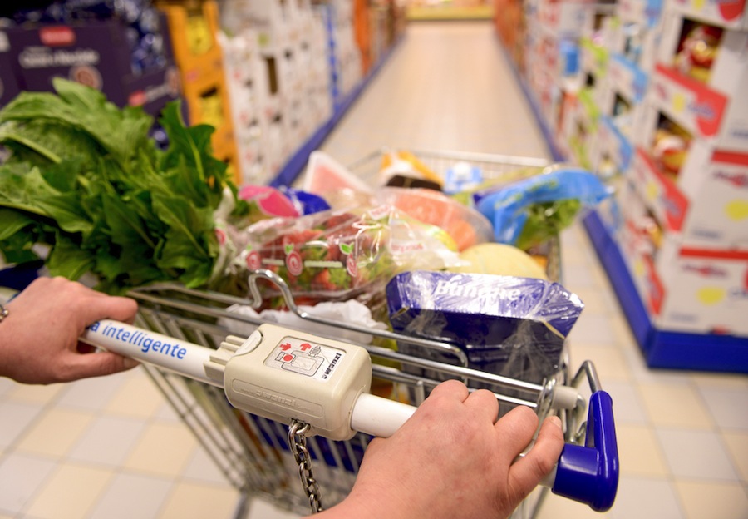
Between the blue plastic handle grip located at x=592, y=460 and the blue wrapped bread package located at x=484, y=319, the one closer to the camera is the blue plastic handle grip.
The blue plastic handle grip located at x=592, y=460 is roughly 4.5 centimetres across.
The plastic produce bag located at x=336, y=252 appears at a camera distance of 69.0 centimetres.
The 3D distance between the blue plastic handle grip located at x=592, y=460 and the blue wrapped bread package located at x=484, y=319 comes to 16.7 centimetres.
